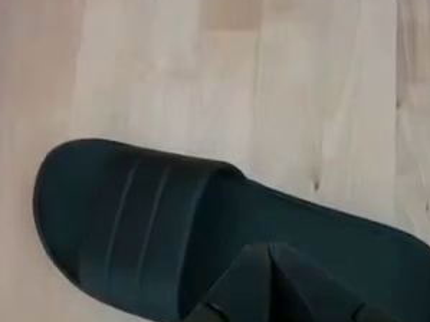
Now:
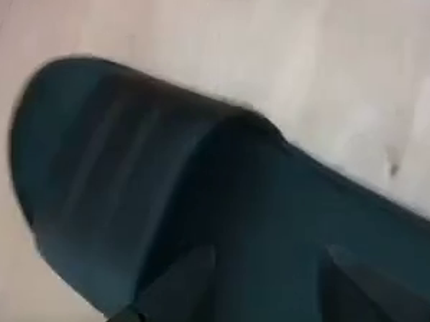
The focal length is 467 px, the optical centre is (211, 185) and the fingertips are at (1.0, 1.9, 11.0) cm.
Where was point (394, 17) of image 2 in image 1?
[298, 86]
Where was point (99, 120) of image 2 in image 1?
[121, 185]
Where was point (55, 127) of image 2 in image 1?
[75, 195]
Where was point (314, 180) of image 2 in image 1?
[271, 200]
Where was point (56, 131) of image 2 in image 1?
[77, 198]
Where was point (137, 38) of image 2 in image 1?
[118, 116]
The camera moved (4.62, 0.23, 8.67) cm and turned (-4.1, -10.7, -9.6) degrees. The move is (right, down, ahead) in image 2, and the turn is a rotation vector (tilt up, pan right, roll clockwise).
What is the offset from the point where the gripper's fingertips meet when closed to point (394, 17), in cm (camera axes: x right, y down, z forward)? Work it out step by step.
Match in image 1: (298, 86)
Lens distortion: small
With the camera's turn undone = (298, 86) rotated by (4.1, 10.7, 9.6) degrees = (415, 69)
Shift in y = 69 - 17 = 52 px
Pixels from centre = 69 - 185 = -116 px
Depth = (focal length * move down - pixels from centre * move ahead) / shift = (467 * 0.23 - (-116) * 8.67) / 52 = (107.41 - (-1005.72)) / 52 = 1113.13 / 52 = 21.4 cm
Right of the camera = (x - centre x) * depth / focal length = (394 - 211) * 21.4 / 467 = 8.4 cm
Down from the camera = (y - centre y) * depth / focal length = (17 - 185) * 21.4 / 467 = -7.7 cm
Offset = (right, down, depth) - fingertips = (8.4, -7.7, 21.4) - (1.0, 1.9, 11.0) = (7.4, -9.6, 10.4) cm
Would closing now pinch that exact spot? no
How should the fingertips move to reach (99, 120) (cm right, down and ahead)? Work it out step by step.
Match in image 1: (121, 185)
Lens distortion: small
With the camera's turn undone = (121, 185) rotated by (4.1, 10.7, 9.6) degrees = (213, 144)
Shift in x = 213 - 99 = 114 px
Pixels from centre = 213 - 211 = 2 px
Depth = (focal length * move right - pixels from centre * move ahead) / shift = (467 * 4.62 - 2 * 8.67) / 114 = (2157.54 - 17.34) / 114 = 2140.2 / 114 = 18.8 cm
Right of the camera = (x - centre x) * depth / focal length = (99 - 211) * 18.8 / 467 = -4.5 cm
Down from the camera = (y - centre y) * depth / focal length = (120 - 185) * 18.8 / 467 = -2.6 cm
Offset = (right, down, depth) - fingertips = (-4.5, -2.6, 18.8) - (1.0, 1.9, 11.0) = (-5.5, -4.5, 7.8) cm
Would closing now pinch that exact spot? no
